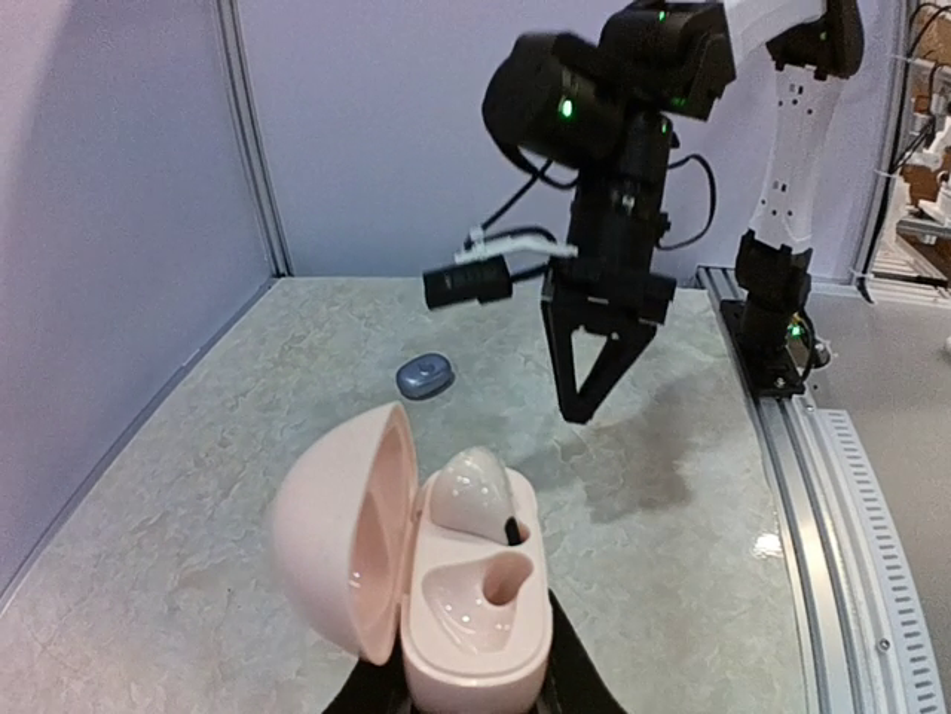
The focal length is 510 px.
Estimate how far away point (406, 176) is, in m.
0.76
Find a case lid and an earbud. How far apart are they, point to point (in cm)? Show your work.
Case lid: pixel (342, 513), depth ~ 6.1 cm
Earbud: pixel (470, 502), depth ~ 7.7 cm
Difference in the image plane ~ 1.6 cm
Depth difference = 7.7 - 6.1 = 1.6 cm
Distance = sqrt(difference in the image plane**2 + depth difference**2) = sqrt(1.6**2 + 1.6**2) = 2.3 cm
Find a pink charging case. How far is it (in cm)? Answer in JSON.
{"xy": [367, 568], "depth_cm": 6.4}
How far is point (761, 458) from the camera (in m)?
0.43
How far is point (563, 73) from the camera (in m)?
0.23
